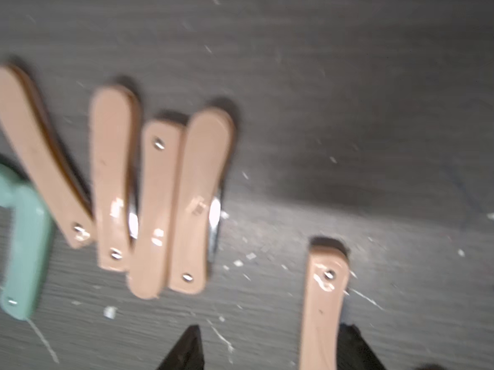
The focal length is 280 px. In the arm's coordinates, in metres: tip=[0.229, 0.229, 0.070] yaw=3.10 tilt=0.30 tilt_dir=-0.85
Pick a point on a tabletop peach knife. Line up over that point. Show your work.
Tabletop peach knife: pixel (10, 90)
Spot straight below the gripper: (303, 250)
Offset right in the picture ≈ -0.161 m
Offset up in the picture ≈ 0.077 m
Picture right, in the arm's axes = (cos(yaw), sin(yaw)) = (cos(3.10), sin(3.10)) = (-0.999, 0.042)
Picture up, in the arm's axes = (-sin(yaw), cos(yaw)) = (-0.042, -0.999)
Move = offset right × picture right + offset up × picture up = -0.161 × (-0.999, 0.042) + 0.077 × (-0.042, -0.999) = (0.158, -0.084) m
Target = tip + move = (0.229, 0.229) + (0.158, -0.084) = (0.387, 0.145) m
Length of the move = √(0.158² + (-0.084)²) = 0.179 m
Lined up already (within 0.02 m)? 0.179 ≥ 0.02, so no
